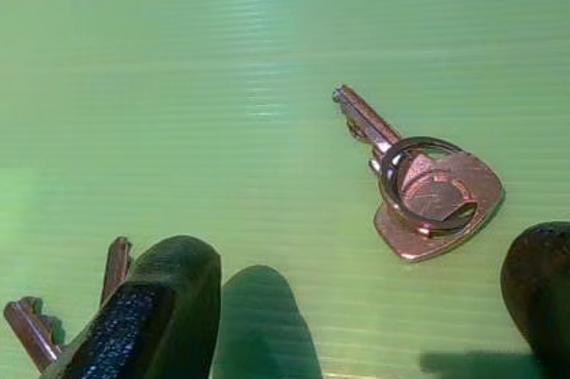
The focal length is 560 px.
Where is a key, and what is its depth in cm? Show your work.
Position in the image: (439, 199)
Opposite edges: (375, 224), (422, 138)
Apparent size = √((422 − 375)² + (224 − 138)²) = 98 px
True size ≈ 2.1 cm
Depth = focal length × true size ÷ apparent size = 560 × 2.1 ÷ 98 = 12.0 cm
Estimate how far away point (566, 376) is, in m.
0.087
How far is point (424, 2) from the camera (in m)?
0.147
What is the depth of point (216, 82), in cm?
14.7
